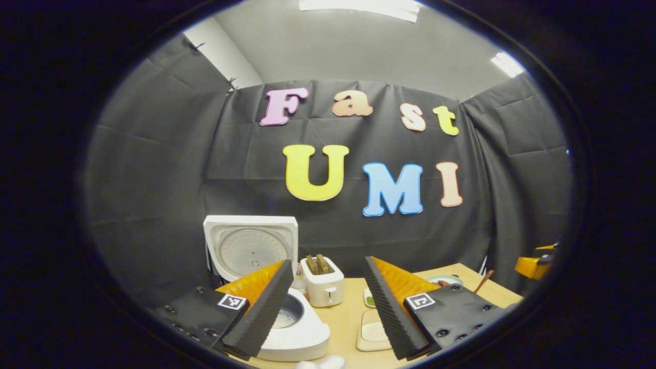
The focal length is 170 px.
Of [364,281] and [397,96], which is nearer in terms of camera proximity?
[364,281]

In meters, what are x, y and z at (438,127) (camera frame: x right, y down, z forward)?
(0.791, -0.477, 0.895)

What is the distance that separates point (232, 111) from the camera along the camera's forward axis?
2.917ft

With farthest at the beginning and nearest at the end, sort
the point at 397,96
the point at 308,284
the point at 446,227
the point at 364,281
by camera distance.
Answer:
the point at 397,96, the point at 446,227, the point at 364,281, the point at 308,284

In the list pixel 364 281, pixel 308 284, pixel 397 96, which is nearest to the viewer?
pixel 308 284

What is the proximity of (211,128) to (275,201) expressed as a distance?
719mm

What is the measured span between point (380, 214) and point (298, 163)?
539 millimetres

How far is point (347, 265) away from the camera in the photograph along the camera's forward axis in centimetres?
80.1

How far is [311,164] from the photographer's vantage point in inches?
34.11

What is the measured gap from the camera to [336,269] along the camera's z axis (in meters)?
0.543

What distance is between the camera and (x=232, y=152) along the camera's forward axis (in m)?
0.853

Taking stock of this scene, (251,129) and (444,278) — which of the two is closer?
(444,278)

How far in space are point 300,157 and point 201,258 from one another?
0.922m

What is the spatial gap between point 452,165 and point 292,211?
1.031 m

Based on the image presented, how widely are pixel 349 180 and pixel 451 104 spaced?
3.934 ft

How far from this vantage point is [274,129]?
0.891 meters

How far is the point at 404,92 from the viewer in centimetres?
92.2

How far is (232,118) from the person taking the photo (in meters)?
0.883

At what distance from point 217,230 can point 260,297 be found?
13.96 inches

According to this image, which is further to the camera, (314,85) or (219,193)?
(314,85)

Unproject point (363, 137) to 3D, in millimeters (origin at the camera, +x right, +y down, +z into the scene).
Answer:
(203, -318, 886)

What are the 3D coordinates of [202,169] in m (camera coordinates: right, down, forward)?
(-0.761, -0.118, 0.780)

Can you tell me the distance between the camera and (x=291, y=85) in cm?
96.2
